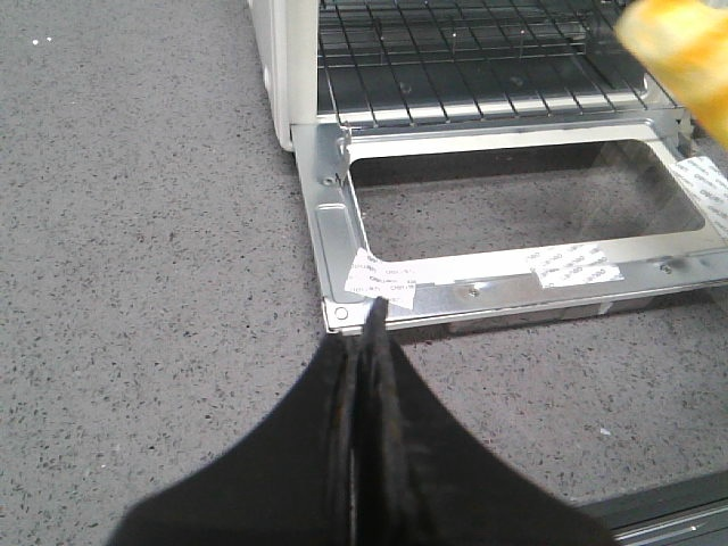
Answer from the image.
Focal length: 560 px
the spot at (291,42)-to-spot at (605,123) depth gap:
0.087m.
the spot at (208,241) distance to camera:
0.355m.
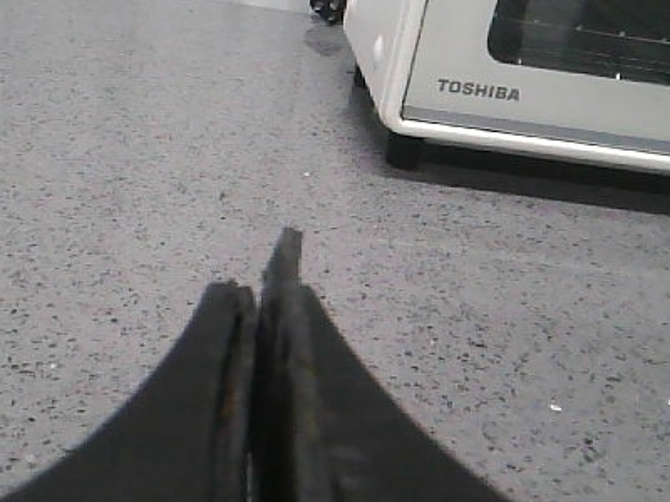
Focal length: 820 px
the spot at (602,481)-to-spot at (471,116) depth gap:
0.155m.
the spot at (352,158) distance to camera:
0.439m.
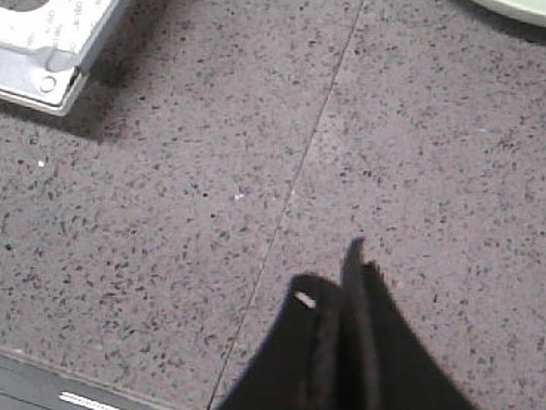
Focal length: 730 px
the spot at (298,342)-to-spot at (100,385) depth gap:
0.193m.
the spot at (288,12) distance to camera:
0.357m.
